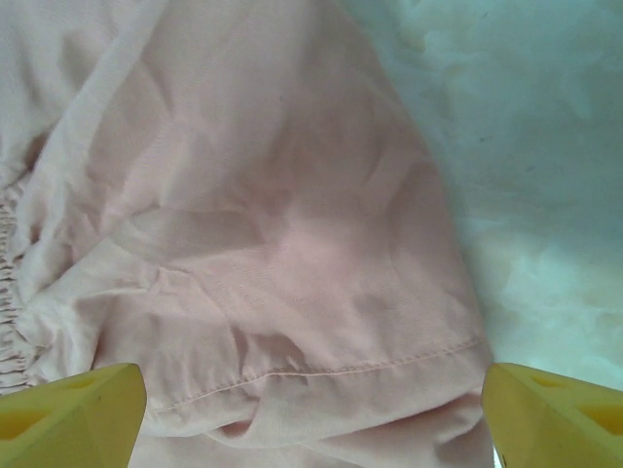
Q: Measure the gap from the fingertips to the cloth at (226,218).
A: 10.0 cm.
